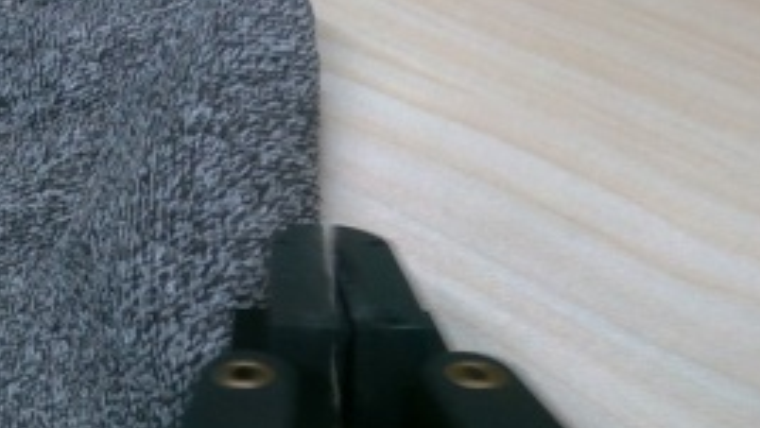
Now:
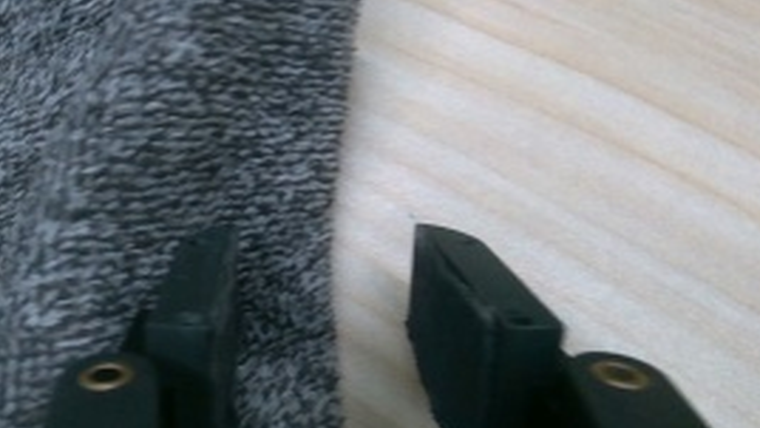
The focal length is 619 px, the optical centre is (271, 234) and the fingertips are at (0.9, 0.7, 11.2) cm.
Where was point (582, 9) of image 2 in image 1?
[489, 81]
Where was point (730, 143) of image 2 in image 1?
[611, 191]
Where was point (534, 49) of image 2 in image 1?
[448, 115]
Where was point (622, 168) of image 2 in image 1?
[521, 214]
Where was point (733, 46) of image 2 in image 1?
[614, 109]
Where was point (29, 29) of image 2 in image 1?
[27, 109]
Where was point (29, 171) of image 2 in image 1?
[24, 227]
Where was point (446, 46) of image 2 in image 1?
[375, 115]
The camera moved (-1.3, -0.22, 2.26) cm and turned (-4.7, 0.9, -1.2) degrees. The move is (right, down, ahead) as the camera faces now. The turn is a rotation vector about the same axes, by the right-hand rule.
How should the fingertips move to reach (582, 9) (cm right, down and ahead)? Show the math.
Same point in image 1: (489, 81)
Lens distortion: small
Without the rotation = (489, 81) rotated by (4.7, -0.9, 1.2) degrees = (487, 32)
Parallax in x = 487 - 582 = -95 px
Pixels from centre = 487 - 271 = 216 px
Depth = (focal length · move right - pixels from centre · move ahead) / parallax = (619 · (-1.3) - 216 · 2.26) / (-95) = (-804.7 - 488.16) / (-95) = -1292.86 / (-95) = 13.6 cm
Right of the camera = (x - centre x) · depth / focal length = (582 - 271) · 13.6 / 619 = 6.8 cm
Down from the camera = (y - centre y) · depth / focal length = (9 - 234) · 13.6 / 619 = -4.9 cm
Offset = (right, down, depth) - fingertips = (6.8, -4.9, 13.6) - (0.9, 0.7, 11.2) = (5.9, -5.6, 2.4) cm
Between the fingers? no
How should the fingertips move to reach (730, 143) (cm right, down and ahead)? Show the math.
Same point in image 1: (611, 191)
Lens distortion: small
Without the rotation = (611, 191) rotated by (4.7, -0.9, 1.2) degrees = (603, 147)
Parallax in x = 603 - 730 = -127 px
Pixels from centre = 603 - 271 = 332 px
Depth = (focal length · move right - pixels from centre · move ahead) / parallax = (619 · (-1.3) - 332 · 2.26) / (-127) = (-804.7 - 750.32) / (-127) = -1555.02 / (-127) = 12.2 cm
Right of the camera = (x - centre x) · depth / focal length = (730 - 271) · 12.2 / 619 = 9.0 cm
Down from the camera = (y - centre y) · depth / focal length = (143 - 234) · 12.2 / 619 = -1.8 cm
Offset = (right, down, depth) - fingertips = (9.0, -1.8, 12.2) - (0.9, 0.7, 11.2) = (8.1, -2.5, 1.0) cm
Between the fingers? no
